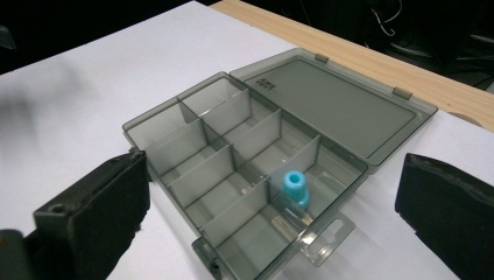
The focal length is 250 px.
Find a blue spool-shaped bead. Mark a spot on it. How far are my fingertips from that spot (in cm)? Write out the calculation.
Where the fingertips would meet: at (266, 154), depth ≈ 11.2 cm
Blue spool-shaped bead: at (294, 188), depth ≈ 19.6 cm
Forward = object depth - fingertip depth = 19.6 - 11.2 = 8.4 cm
Right of the fingertips ≈ 2.8 cm
Down from the fingertips ≈ 3.1 cm
Total distance = sqrt(forward^2 + right^2 + down^2) = sqrt(8.4^2 + 2.8^2 + 3.1^2) = 9.4 cm
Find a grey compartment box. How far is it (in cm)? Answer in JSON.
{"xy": [338, 125], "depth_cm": 27.2}
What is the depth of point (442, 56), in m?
1.275
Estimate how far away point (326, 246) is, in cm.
16.7
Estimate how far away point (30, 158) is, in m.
0.301
